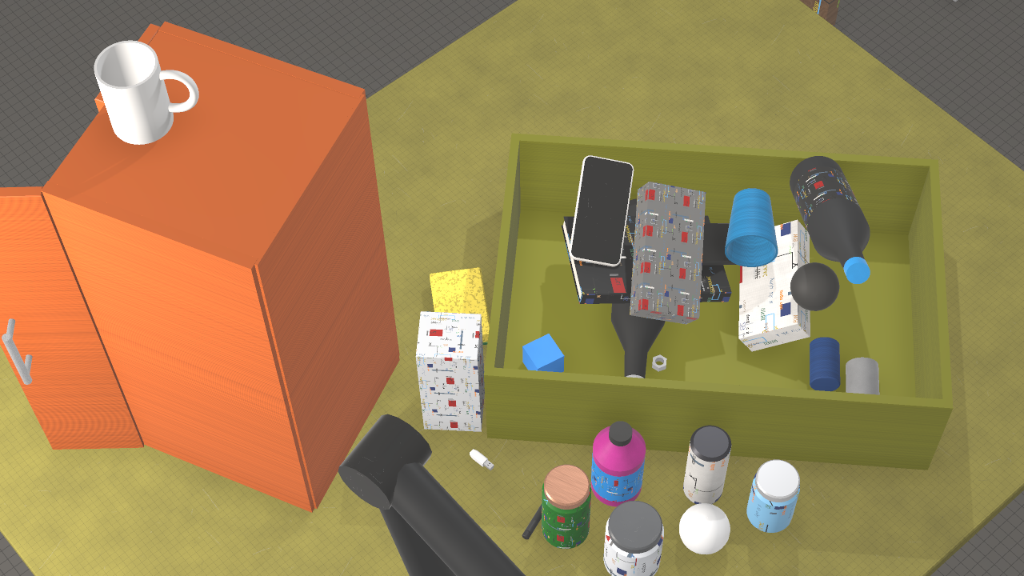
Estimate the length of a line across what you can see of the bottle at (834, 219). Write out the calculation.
Physical span ≈ 7.4 cm
Edges: (809, 232), (860, 208)
Span in the image = √((860 - 809)² + (232 - 208)²) = 56 px
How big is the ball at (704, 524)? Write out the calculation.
Physical span ≈ 6.5 cm
Edges: (704, 503), (704, 554)
Span in the image = 554 - 503 = 51 px
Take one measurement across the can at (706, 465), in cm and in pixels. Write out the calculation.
Physical span ≈ 5.0 cm
Edges: (687, 462), (726, 468)
Span in the image = √((726 - 687)² + (468 - 462)²) = 39 px
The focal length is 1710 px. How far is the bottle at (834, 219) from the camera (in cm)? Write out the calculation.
Distance = focal length · physical span / span in the image = 1710 · 7.4 / 56 = 226.0 cm
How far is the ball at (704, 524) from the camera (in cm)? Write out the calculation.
Distance = focal length · physical span / span in the image = 1710 · 6.5 / 51 = 217.9 cm
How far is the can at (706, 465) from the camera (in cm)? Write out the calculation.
Distance = focal length · physical span / span in the image = 1710 · 5.0 / 39 = 219.2 cm
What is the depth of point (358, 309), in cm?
217.9
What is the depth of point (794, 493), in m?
2.191
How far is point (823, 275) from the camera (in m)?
2.324
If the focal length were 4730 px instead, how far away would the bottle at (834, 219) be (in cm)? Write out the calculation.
Distance = focal length · physical span / span in the image = 4730 · 7.4 / 56 = 625.0 cm
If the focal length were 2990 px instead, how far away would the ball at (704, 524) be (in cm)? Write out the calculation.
Distance = focal length · physical span / span in the image = 2990 · 6.5 / 51 = 381.1 cm
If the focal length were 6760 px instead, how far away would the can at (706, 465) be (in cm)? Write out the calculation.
Distance = focal length · physical span / span in the image = 6760 · 5.0 / 39 = 866.7 cm
